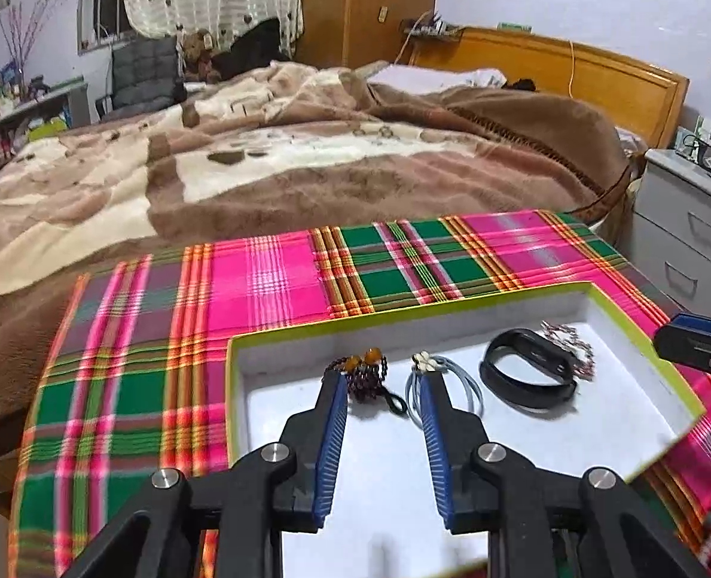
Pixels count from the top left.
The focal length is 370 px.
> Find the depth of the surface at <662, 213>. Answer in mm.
around 637 millimetres
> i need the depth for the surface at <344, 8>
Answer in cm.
around 149.1 centimetres
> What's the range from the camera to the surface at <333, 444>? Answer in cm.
around 8.7 centimetres
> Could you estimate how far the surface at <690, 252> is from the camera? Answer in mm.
around 591 millimetres
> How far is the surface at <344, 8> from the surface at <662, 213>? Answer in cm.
around 173.1 centimetres
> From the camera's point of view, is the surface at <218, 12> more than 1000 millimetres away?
yes
